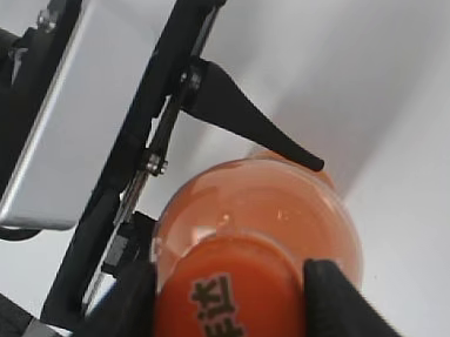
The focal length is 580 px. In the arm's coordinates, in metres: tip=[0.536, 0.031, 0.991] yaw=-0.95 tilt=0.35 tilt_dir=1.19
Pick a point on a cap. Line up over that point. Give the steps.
Cap: pixel (229, 336)
Spot straight below the gripper: (232, 305)
Error right in the picture ≈ 0.003 m
Error up in the picture ≈ 0.000 m
Picture right, in the arm's axes = (cos(yaw), sin(yaw)) = (cos(-0.95), sin(-0.95)) = (0.582, -0.813)
Picture up, in the arm's axes = (-sin(yaw), cos(yaw)) = (0.813, 0.582)
Move = error right × picture right + error up × picture up = 0.003 × (0.582, -0.813) + 0.000 × (0.813, 0.582) = (0.002, -0.002) m
Target = tip + move = (0.536, 0.031) + (0.002, -0.002) = (0.538, 0.029) m
Distance to move = √(0.002² + (-0.002)²) = 0.003 m
Lined up to begin with (within 0.02 m)? 0.003 < 0.02, so yes
